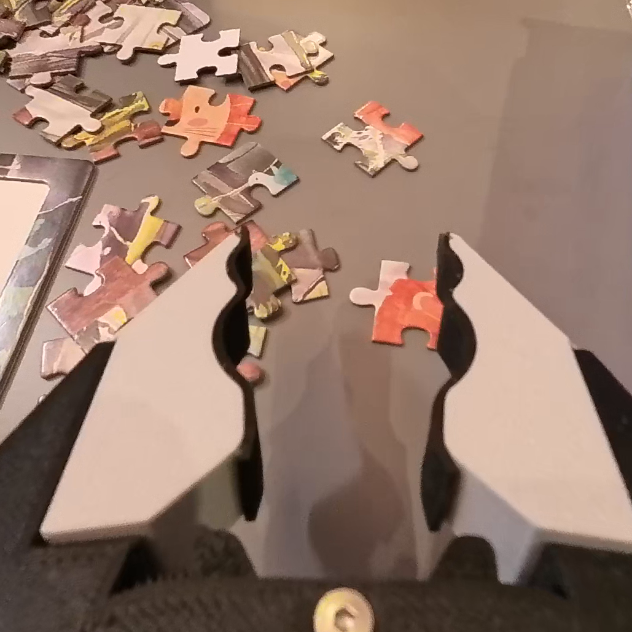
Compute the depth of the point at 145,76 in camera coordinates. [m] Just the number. 0.239
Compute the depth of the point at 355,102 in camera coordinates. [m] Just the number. 0.226
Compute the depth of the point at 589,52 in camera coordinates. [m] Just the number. 0.233
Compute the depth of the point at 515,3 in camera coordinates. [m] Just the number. 0.251
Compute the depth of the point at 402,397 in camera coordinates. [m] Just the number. 0.169
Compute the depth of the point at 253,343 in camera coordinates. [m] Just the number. 0.179
